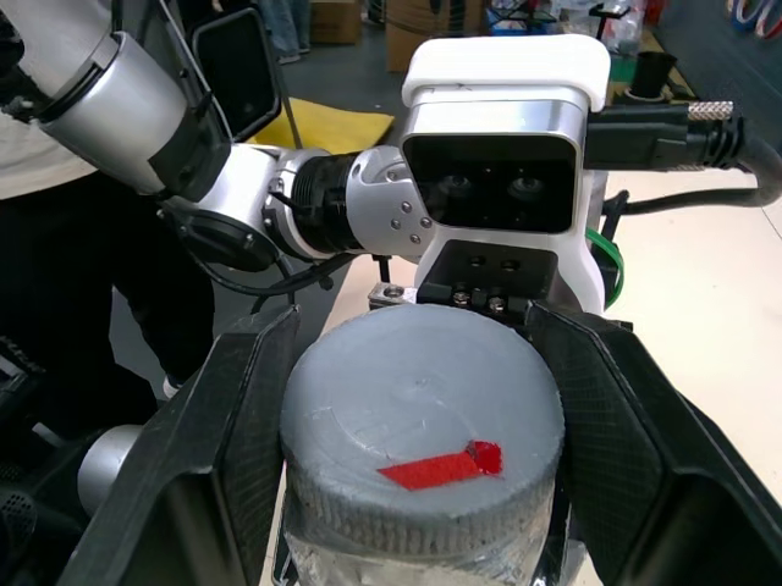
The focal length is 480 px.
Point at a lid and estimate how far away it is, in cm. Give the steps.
Location: (420, 444)
Endpoints: (281, 430), (563, 430)
Apparent span = 563 - 281 = 282 px
Physical span ≈ 4.4 cm
Depth = focal length * physical span / apparent span = 480 * 4.4 / 282 = 7.5 cm
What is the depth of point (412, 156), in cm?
12.4
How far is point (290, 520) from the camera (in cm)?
7.7
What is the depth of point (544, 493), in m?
0.070
